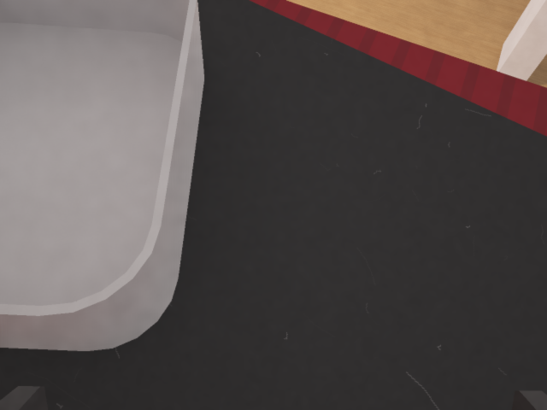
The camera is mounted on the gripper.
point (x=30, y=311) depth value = 0.149 m
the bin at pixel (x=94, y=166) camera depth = 0.232 m
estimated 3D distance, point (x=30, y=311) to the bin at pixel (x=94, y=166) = 0.099 m
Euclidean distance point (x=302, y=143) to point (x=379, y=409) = 0.131 m
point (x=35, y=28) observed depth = 0.273 m
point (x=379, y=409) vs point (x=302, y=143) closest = point (x=379, y=409)
